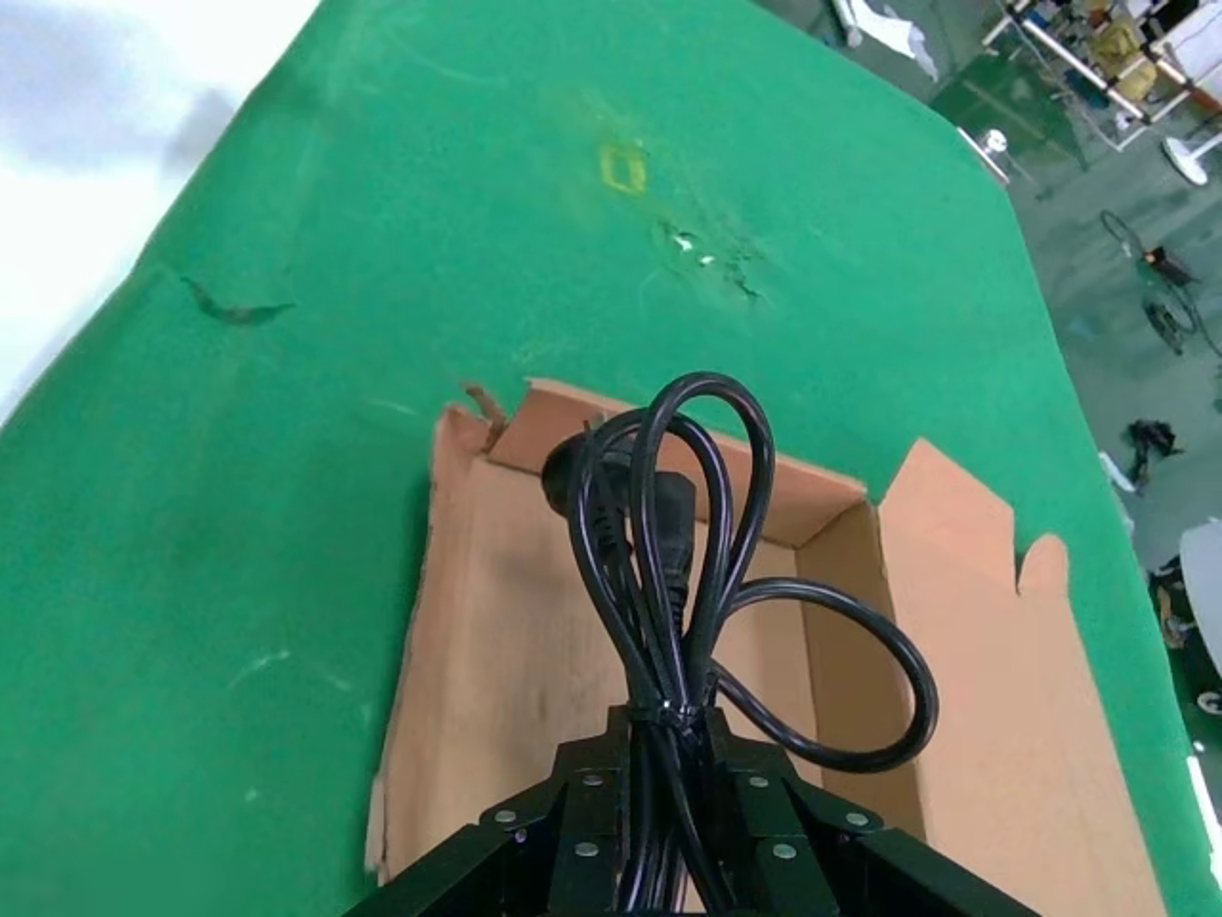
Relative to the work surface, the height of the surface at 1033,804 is 16 mm.
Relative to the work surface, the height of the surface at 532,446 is 22 mm.
